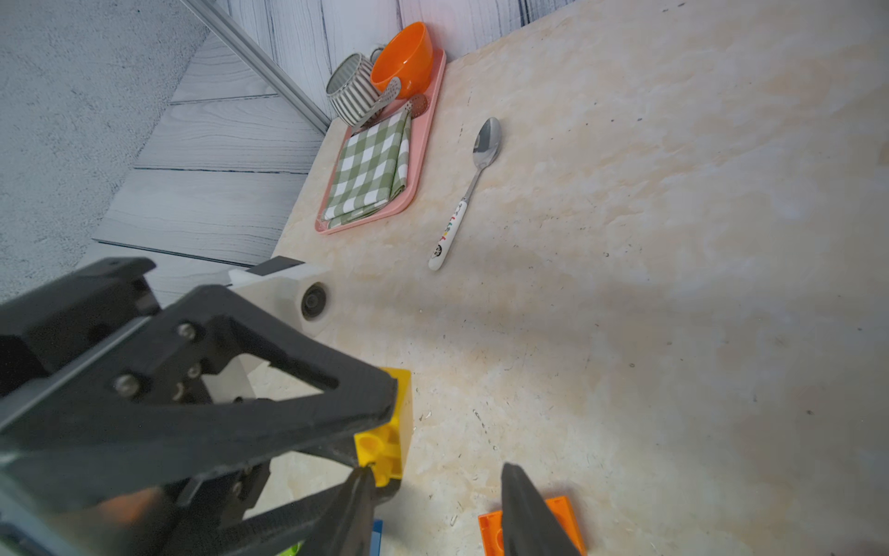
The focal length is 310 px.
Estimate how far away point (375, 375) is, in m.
0.091
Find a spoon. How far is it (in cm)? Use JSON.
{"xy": [486, 149], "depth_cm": 35.6}
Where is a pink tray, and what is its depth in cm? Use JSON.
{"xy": [421, 124], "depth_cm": 46.1}
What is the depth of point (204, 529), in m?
0.097
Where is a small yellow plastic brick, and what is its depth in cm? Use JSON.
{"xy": [381, 445], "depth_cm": 9.3}
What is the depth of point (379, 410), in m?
0.082
